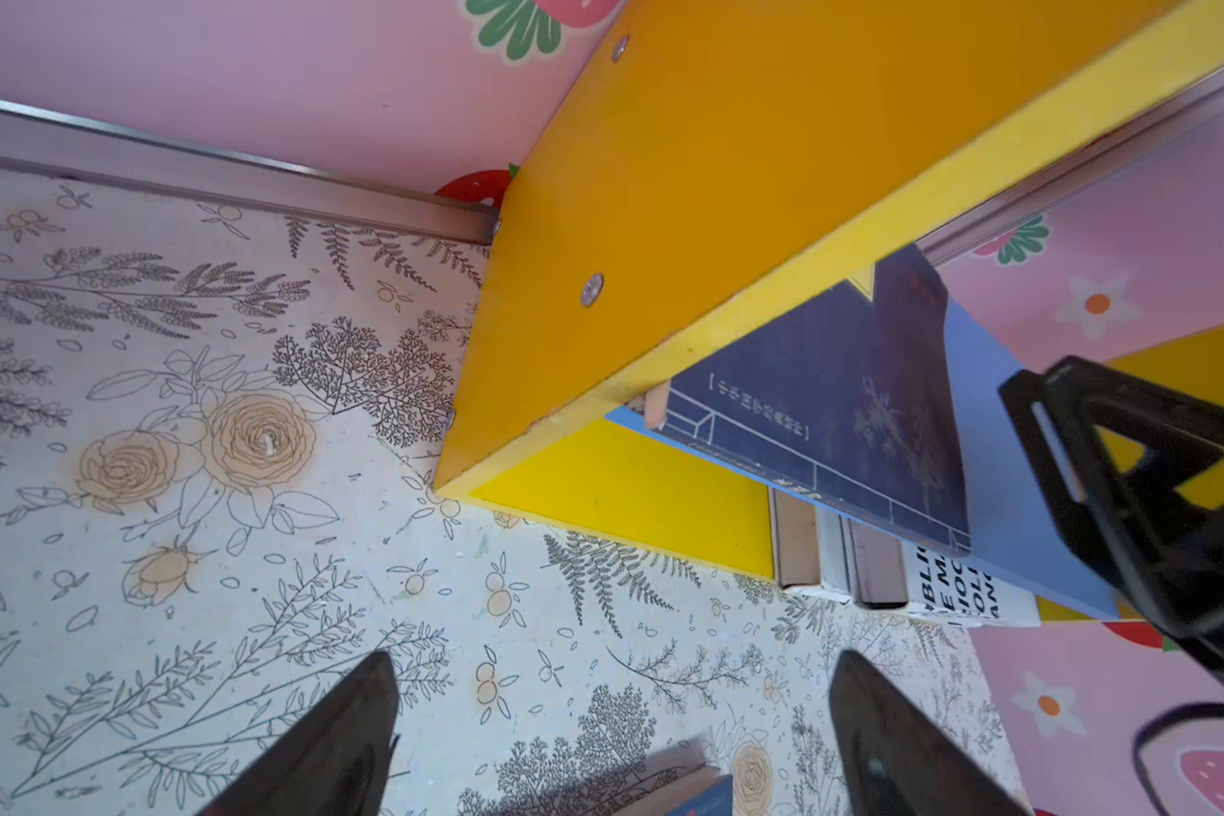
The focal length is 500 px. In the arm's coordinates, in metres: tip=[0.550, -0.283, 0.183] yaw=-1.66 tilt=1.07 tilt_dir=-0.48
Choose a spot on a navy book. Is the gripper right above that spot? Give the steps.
Navy book: pixel (819, 404)
Where the gripper would land: (387, 680)
Offset right in the image ≈ 0.087 m
Offset up in the image ≈ 0.078 m
Image right, in the arm's axes = (cos(yaw), sin(yaw)) = (cos(-1.66), sin(-1.66)) = (-0.089, -0.996)
Image up, in the arm's axes = (-sin(yaw), cos(yaw)) = (0.996, -0.089)
Move = offset right · image right + offset up · image up = 0.087 · (-0.089, -0.996) + 0.078 · (0.996, -0.089) = (0.070, -0.094) m
Goal = tip + move = (0.550, -0.283) + (0.070, -0.094) = (0.620, -0.377) m
Length of the move = √(0.070² + (-0.094)²) = 0.117 m
Lined up (within 0.02 m)? 0.117 ≥ 0.02, so no
